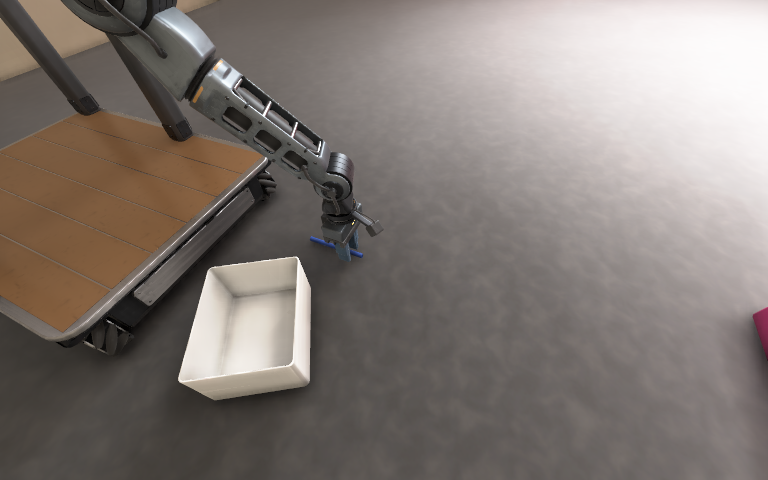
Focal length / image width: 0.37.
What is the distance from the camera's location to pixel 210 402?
564 millimetres

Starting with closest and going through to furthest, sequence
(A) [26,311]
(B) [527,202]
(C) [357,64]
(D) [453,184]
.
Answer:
(A) [26,311] → (B) [527,202] → (D) [453,184] → (C) [357,64]

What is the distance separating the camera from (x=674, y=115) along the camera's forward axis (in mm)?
1146

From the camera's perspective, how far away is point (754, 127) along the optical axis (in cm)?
108.1

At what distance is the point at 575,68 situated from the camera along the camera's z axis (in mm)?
1431

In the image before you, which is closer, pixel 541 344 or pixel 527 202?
pixel 541 344

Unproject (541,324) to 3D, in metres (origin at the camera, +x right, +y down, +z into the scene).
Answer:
(0.330, 0.177, 0.641)

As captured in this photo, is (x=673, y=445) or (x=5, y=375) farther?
(x=5, y=375)

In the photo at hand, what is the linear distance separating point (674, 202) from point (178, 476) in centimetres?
129.7

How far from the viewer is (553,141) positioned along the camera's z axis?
3.482 ft

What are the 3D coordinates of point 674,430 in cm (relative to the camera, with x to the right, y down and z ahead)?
(49.0, 32.1, 51.6)

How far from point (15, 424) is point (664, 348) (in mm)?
1222

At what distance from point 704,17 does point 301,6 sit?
257.8cm

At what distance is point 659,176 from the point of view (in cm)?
92.9

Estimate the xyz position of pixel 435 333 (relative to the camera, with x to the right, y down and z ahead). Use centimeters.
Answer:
(10.7, 19.4, 63.6)

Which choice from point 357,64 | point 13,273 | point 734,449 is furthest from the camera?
point 357,64

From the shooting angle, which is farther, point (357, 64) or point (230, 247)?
point (357, 64)

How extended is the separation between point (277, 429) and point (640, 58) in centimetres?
209.7

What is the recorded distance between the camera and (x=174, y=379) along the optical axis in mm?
592

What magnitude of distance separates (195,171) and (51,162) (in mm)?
417

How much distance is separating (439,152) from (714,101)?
114.9 cm

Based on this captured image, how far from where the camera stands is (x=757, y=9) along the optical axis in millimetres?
1898

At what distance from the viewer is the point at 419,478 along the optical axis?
1.592 ft
